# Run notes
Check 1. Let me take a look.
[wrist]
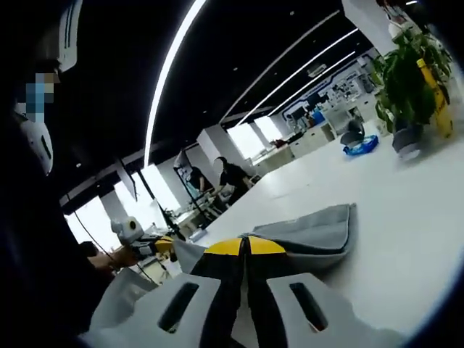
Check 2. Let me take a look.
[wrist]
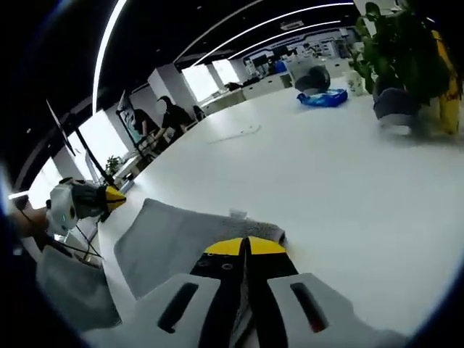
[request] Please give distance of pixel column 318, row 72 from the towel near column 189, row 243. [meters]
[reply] 0.62
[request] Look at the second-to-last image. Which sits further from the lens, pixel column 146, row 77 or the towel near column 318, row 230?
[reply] pixel column 146, row 77
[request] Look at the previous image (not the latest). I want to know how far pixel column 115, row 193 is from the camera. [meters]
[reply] 3.47
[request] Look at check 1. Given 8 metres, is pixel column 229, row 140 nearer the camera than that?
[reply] yes
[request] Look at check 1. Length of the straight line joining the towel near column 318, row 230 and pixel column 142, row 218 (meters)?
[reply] 4.82
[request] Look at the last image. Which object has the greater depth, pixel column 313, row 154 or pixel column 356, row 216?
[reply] pixel column 313, row 154
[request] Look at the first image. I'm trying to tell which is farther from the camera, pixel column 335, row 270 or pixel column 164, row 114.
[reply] pixel column 164, row 114
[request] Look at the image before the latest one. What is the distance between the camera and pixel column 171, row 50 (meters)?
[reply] 1.28
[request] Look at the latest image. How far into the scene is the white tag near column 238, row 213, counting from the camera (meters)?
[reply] 0.22
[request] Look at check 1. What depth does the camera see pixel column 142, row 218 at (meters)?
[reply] 3.74
